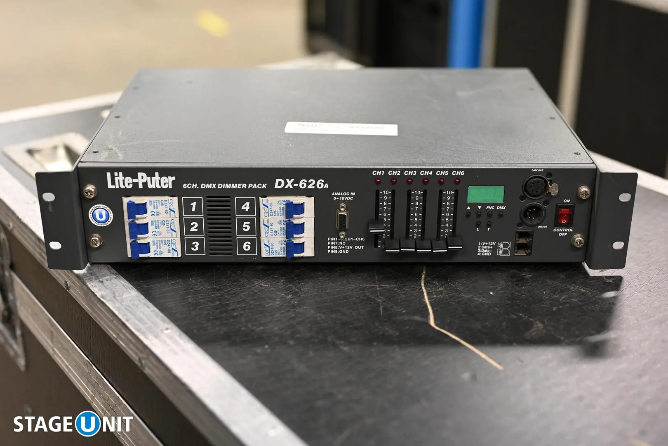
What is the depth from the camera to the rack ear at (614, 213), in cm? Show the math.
Edge pixels: (617, 172), (604, 269)
Actual size parallel to the image plane ≈ 8.1 cm
Size in pixels = √((617 − 604)² + (269 − 172)²) = 98 px
Focal length ≈ 930 px
Distance from the camera = focal length × actual size ÷ size in pixels = 930 × 8.1 ÷ 98 = 76.9 cm
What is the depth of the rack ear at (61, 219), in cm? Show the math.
Edge pixels: (56, 172), (68, 269)
Actual size parallel to the image plane ≈ 8.1 cm
Size in pixels = √((68 − 56)² + (269 − 172)²) = 98 px
Distance from the camera = focal length × actual size ÷ size in pixels = 930 × 8.1 ÷ 98 = 76.9 cm
